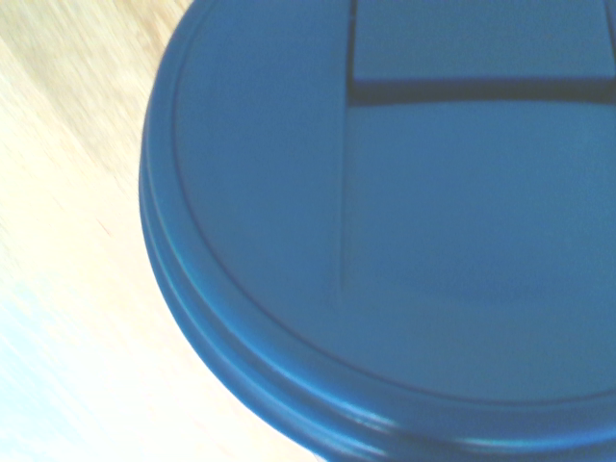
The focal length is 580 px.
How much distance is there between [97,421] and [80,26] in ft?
0.945

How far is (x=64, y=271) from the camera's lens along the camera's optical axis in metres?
0.365

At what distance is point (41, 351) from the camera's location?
1.295ft

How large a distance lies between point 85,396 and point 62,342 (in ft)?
0.177

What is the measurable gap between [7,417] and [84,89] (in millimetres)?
254

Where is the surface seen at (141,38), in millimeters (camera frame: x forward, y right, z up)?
(301, -85, 100)

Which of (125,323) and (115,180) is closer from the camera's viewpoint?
(115,180)

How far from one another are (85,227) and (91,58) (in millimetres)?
103

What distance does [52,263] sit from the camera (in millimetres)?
360

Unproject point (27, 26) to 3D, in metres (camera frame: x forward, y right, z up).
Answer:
(0.288, -0.137, 0.101)

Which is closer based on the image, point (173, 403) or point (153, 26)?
point (153, 26)

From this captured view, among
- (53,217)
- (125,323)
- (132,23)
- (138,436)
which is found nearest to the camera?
(132,23)

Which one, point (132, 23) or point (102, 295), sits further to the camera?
point (102, 295)

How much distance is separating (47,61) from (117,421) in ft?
0.894

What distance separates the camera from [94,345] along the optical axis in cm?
40.1

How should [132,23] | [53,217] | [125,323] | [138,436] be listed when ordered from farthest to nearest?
[138,436] > [125,323] > [53,217] > [132,23]

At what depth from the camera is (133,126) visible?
32.5 cm

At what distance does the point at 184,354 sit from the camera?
0.423 meters

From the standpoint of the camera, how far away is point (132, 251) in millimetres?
368

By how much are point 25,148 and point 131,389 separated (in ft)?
0.645

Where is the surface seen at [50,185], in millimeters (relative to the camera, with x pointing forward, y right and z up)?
(333, -146, 27)

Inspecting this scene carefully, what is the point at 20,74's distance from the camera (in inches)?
11.76

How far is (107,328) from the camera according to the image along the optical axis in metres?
0.396
